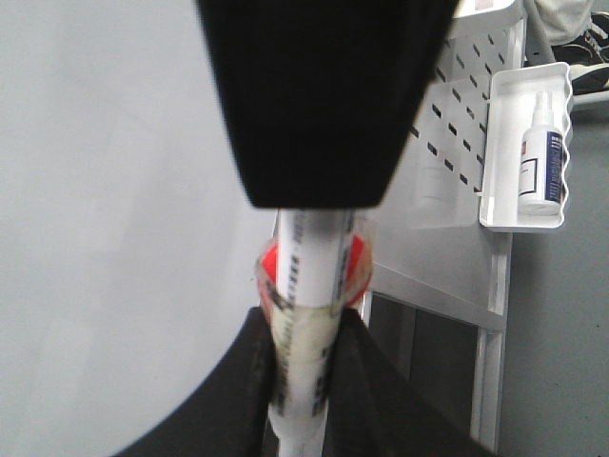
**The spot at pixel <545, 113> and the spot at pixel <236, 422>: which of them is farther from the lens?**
spot at pixel <545, 113>

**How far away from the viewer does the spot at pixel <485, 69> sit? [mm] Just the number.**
560

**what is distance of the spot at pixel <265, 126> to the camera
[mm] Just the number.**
61

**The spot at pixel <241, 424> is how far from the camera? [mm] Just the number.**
67

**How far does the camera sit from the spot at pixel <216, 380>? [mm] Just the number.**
79

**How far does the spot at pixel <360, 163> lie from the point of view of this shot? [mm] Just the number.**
66

